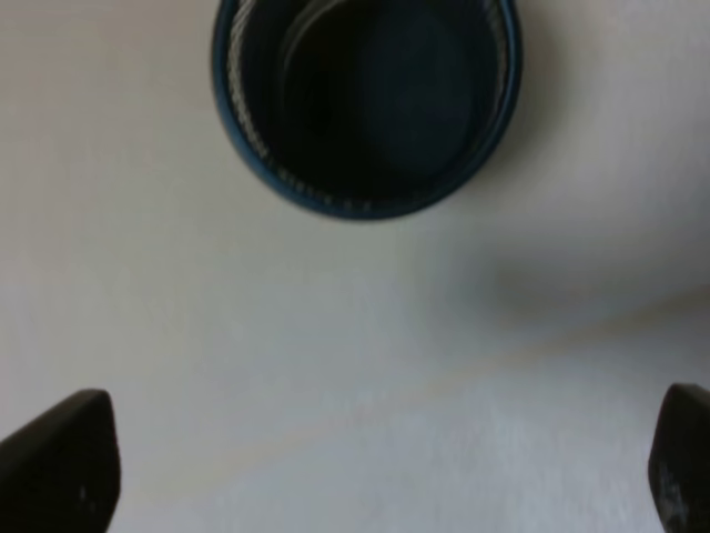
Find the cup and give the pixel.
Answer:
(366, 100)

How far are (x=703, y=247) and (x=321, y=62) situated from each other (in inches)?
7.08

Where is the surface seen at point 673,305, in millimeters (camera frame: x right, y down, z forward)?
(138, 19, 294)

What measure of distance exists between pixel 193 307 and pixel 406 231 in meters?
0.101

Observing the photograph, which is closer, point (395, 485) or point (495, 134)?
point (495, 134)

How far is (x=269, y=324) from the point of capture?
0.303 m

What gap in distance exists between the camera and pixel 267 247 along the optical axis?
0.299 metres

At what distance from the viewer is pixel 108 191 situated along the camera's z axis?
0.982ft

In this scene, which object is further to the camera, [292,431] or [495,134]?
[292,431]

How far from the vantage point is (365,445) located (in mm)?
308

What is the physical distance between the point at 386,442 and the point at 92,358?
0.457 ft

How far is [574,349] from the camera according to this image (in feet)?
0.974

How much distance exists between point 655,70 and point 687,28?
0.021 meters

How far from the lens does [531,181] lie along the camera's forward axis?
28.8cm

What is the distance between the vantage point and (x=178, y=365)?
30.8cm

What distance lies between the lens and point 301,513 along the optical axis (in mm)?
313

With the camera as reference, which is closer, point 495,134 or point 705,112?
point 495,134

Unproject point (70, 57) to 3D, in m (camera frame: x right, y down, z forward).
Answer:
(-0.122, -0.088, 0.292)
